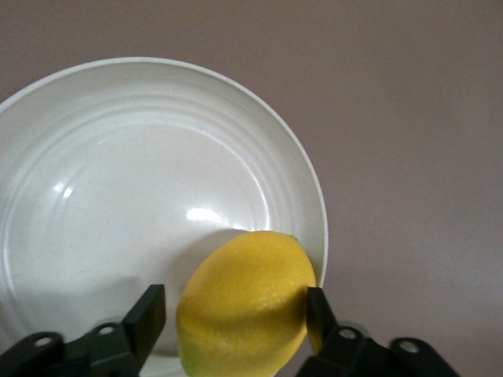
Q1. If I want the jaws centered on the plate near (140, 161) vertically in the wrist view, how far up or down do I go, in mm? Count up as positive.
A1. +79

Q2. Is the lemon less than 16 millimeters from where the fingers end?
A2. no

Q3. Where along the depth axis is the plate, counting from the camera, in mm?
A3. 174

